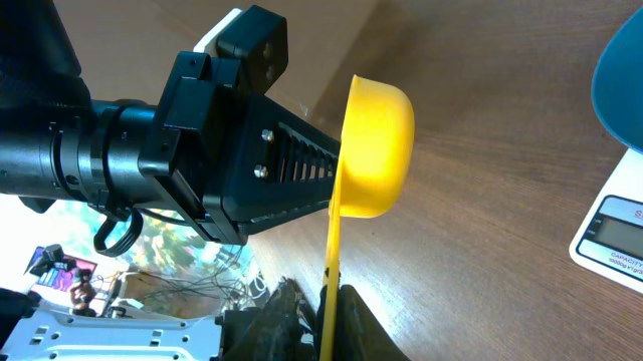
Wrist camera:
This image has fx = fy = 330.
**Question:** Suppose a robot must pull the scale located at x=606, y=247, not push it, so it ends up further off-centre in the image. Which side of the scale located at x=606, y=247 should the gripper hold, left or right?
**Answer:** Right.

**Question:** If a curtain were drawn across the photo starting from the left edge, would the scale located at x=606, y=247 be hidden before the centre is?
**Answer:** No.

